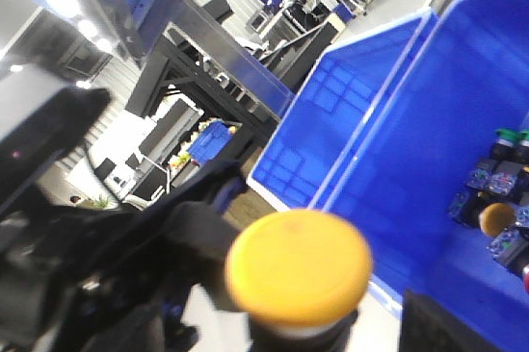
(1) Tell me: the blue crate located at [500, 62] or the yellow button located at [299, 265], which is nearer the camera?
Solution: The yellow button
(2) Looking at the picture, what's the actual width of the yellow button located at [299, 265]?
Solution: 1.5 in
